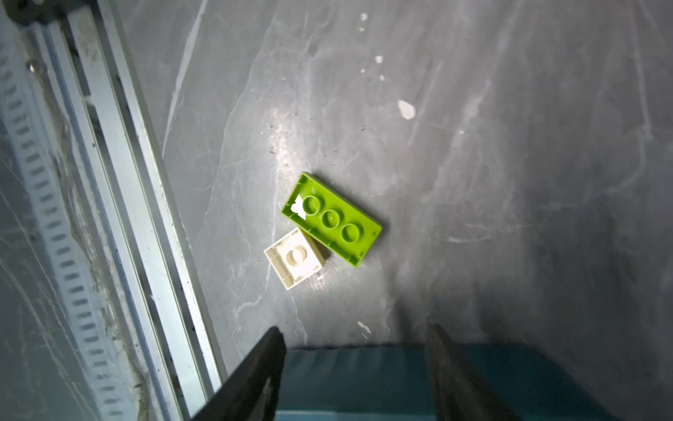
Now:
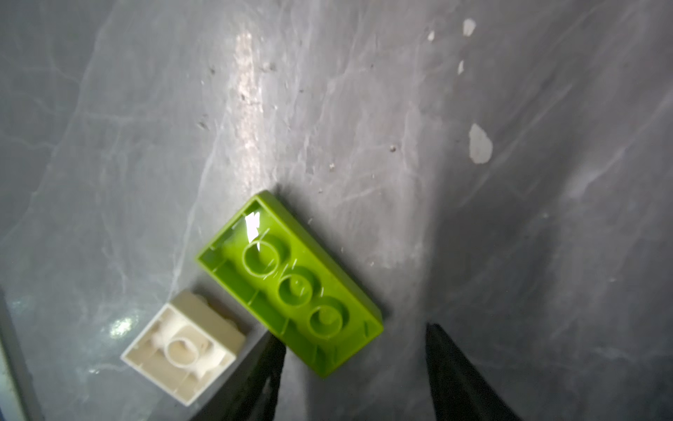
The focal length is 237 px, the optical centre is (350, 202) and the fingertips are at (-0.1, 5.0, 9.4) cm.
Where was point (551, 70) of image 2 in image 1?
[428, 59]
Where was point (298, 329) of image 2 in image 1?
[337, 244]
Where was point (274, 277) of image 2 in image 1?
[319, 214]
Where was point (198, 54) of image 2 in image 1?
[264, 121]
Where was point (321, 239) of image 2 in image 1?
[340, 189]
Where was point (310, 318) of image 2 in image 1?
[341, 233]
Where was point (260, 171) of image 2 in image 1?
[302, 165]
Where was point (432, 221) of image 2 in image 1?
[396, 159]
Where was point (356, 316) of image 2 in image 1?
[367, 227]
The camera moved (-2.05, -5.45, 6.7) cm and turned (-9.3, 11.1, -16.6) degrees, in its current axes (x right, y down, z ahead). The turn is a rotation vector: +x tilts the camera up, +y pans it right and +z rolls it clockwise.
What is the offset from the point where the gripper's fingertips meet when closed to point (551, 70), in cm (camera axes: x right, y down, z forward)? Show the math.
Same point in image 1: (428, 59)
Lens distortion: small
Without the rotation = (428, 59) rotated by (9.3, -11.1, 16.6) degrees = (430, 37)
Shift in x = 430 - 551 = -121 px
Pixels from centre = 430 - 350 = 80 px
Depth = (focal length * move right - pixels from centre * move ahead) / shift = (237 * (-2.05) - 80 * 6.7) / (-121) = (-485.85 - 536) / (-121) = -1021.85 / (-121) = 8.4 cm
Right of the camera ~ 7.2 cm
Down from the camera ~ -4.5 cm
From the fingertips = (right, down, depth) - fingertips = (7.2, -4.5, 8.4) - (-0.1, 5.0, 9.4) = (7.3, -9.5, -1.0) cm
Is that point where the fingertips would close? no
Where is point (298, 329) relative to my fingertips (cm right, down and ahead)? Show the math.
Same point in image 1: (337, 244)
Lens distortion: small
Without the rotation = (337, 244) rotated by (9.3, -11.1, 16.6) degrees = (285, 194)
Shift in y = 194 - 329 = -135 px
Pixels from centre = 194 - 202 = -8 px
Depth = (focal length * move down - pixels from centre * move ahead) / shift = (237 * (-5.45) - (-8) * 6.7) / (-135) = (-1291.65 - (-53.6)) / (-135) = -1238.05 / (-135) = 9.2 cm
Right of the camera ~ -2.0 cm
Down from the camera ~ 4.6 cm
From the fingertips = (right, down, depth) - fingertips = (-2.0, 4.6, 9.2) - (-0.1, 5.0, 9.4) = (-1.9, -0.4, -0.2) cm
Is that point where the fingertips would close? yes
